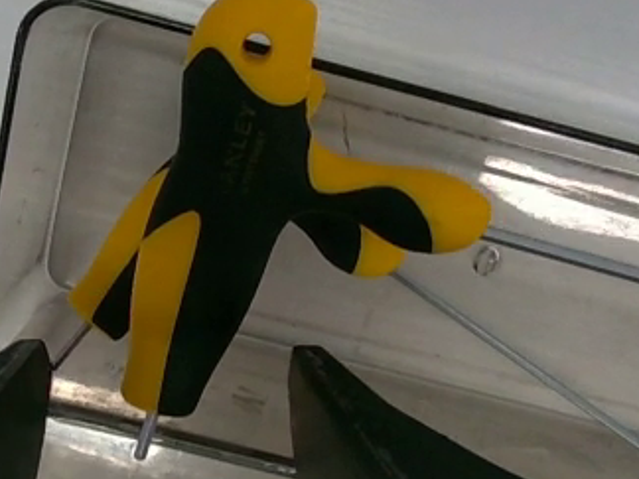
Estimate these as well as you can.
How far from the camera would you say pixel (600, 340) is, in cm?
21.6 cm
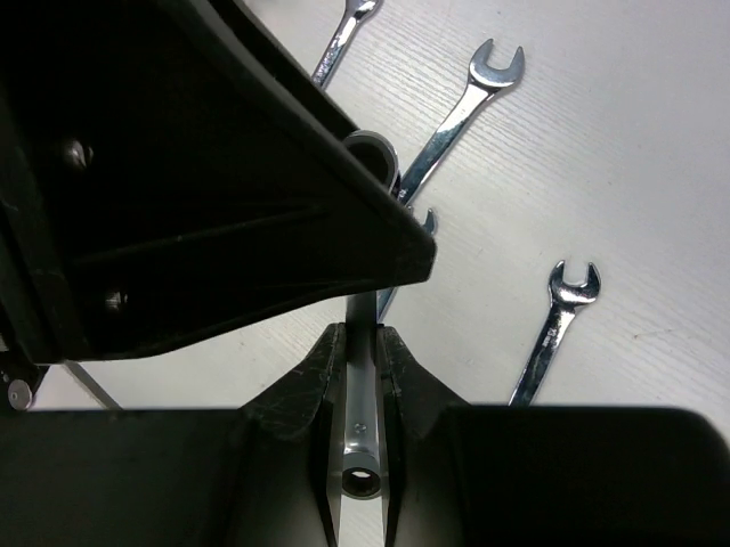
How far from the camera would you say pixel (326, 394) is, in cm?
8.7 cm
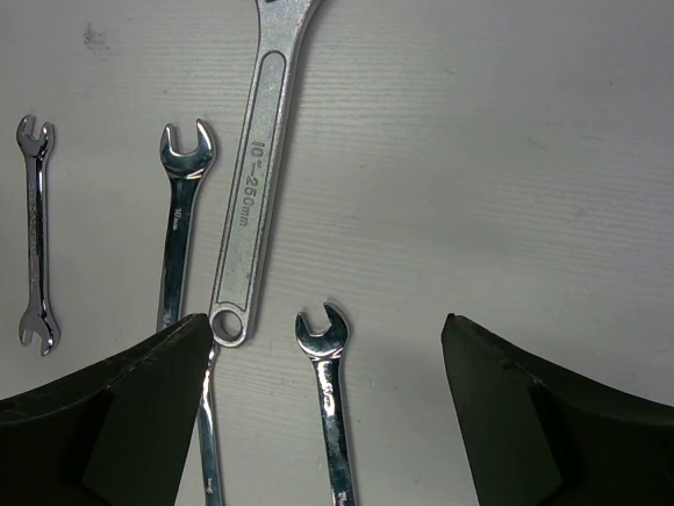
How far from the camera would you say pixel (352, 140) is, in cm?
22.9 cm
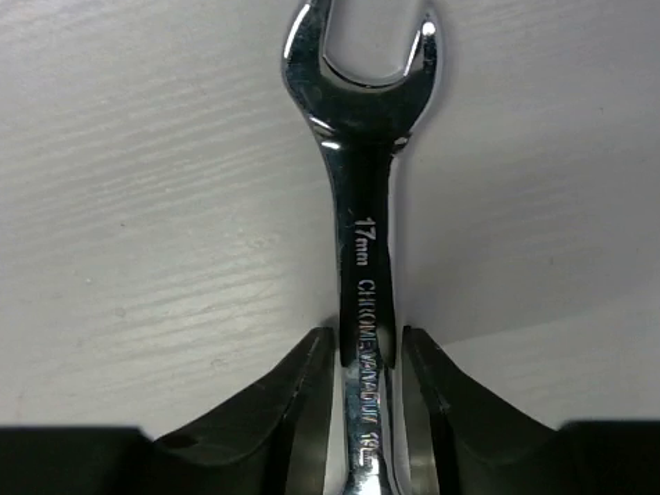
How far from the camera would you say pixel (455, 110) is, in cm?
11.9 cm
